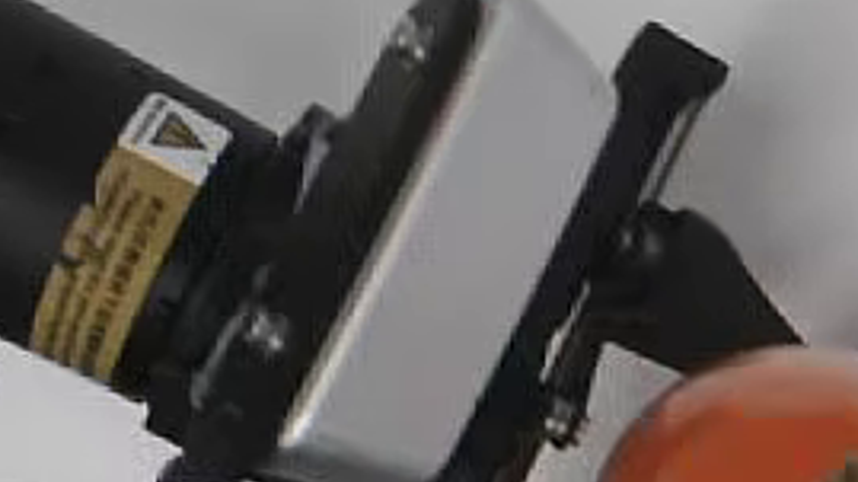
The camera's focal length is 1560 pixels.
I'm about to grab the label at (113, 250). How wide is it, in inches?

0.6 in

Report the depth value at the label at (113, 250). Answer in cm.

26.3 cm.

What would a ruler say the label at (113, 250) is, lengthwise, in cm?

Approximately 4.9 cm.

